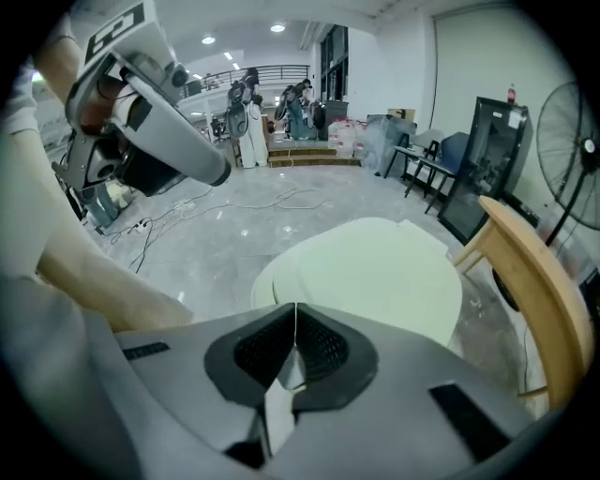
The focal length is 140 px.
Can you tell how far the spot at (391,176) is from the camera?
67.0 inches
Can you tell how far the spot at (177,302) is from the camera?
19.6 inches
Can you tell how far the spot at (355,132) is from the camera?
75.6 inches
